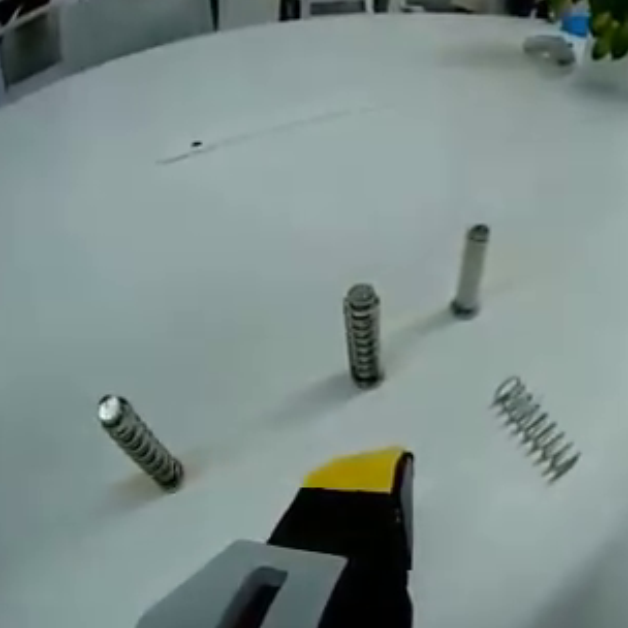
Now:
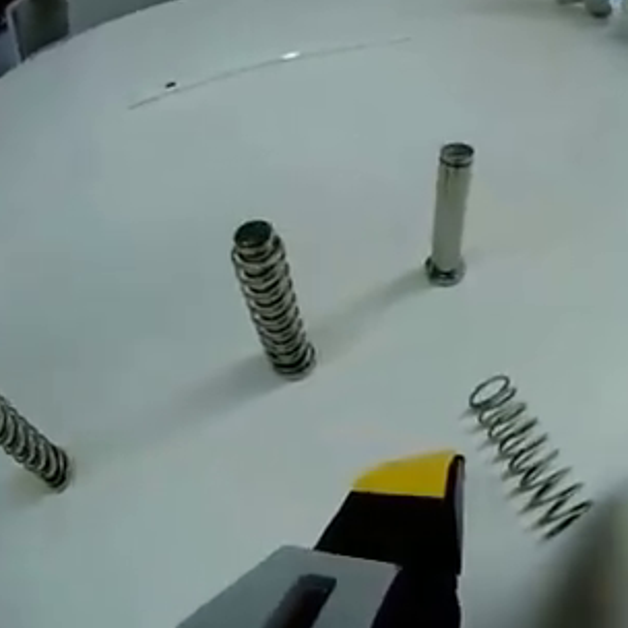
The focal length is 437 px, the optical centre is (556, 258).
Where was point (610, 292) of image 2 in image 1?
[583, 319]
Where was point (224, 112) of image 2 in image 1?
[255, 175]
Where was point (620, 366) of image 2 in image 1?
[592, 370]
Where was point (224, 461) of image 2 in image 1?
[325, 449]
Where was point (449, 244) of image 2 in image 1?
[469, 290]
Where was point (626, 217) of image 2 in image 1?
[592, 262]
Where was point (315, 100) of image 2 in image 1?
[334, 166]
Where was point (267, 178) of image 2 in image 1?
[312, 238]
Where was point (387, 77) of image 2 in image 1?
[390, 143]
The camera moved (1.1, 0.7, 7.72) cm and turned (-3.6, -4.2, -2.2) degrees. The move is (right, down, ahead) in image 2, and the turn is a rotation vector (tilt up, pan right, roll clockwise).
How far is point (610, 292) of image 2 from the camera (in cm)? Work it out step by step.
Same point in image 1: (583, 319)
Lens distortion: small
Corrected for the turn = (583, 319) rotated by (3.6, 4.2, 2.2) degrees = (613, 293)
Shift in x = 613 - 610 = 3 px, too small to triangulate
Depth by eye ~ 19.5 cm
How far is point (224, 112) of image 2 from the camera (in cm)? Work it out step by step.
Same point in image 1: (255, 175)
Lens distortion: too large to triangulate
Depth by eye ~ 23.3 cm
